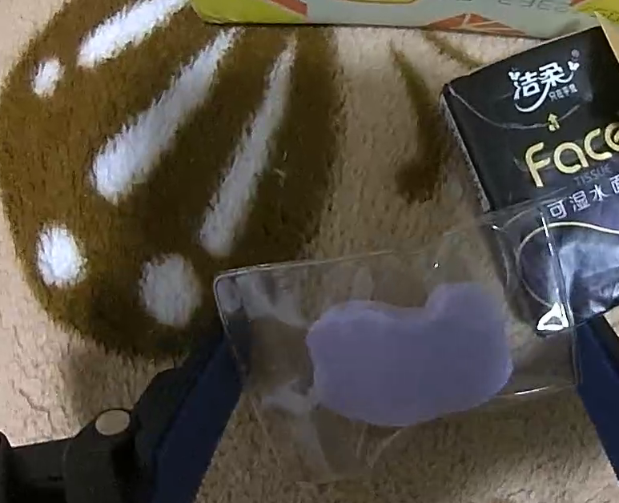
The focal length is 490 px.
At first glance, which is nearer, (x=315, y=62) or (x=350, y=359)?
(x=350, y=359)

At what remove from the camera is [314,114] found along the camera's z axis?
12.7 cm

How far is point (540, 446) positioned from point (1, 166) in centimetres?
17.3

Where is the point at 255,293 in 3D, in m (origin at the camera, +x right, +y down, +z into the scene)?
(-0.012, 0.010, 0.112)

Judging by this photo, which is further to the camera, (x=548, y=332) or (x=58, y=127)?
(x=58, y=127)

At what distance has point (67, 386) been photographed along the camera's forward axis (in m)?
0.124

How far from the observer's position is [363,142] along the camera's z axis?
12.5cm

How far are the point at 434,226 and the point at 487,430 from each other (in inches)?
2.14

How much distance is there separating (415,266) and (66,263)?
0.307 ft

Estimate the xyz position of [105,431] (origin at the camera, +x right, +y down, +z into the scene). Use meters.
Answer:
(-0.036, 0.031, 0.077)

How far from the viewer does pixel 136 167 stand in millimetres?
128

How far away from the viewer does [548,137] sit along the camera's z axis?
97 mm

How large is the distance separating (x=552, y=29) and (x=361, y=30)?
0.053 metres

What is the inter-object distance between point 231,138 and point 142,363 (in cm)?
6.4

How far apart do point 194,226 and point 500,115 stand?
8.1 cm

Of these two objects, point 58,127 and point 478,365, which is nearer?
point 478,365

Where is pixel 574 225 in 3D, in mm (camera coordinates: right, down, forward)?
(57, -5, 95)

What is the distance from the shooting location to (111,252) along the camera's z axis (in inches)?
4.98

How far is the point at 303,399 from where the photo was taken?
109 millimetres

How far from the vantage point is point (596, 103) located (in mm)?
92

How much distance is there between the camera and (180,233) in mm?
127
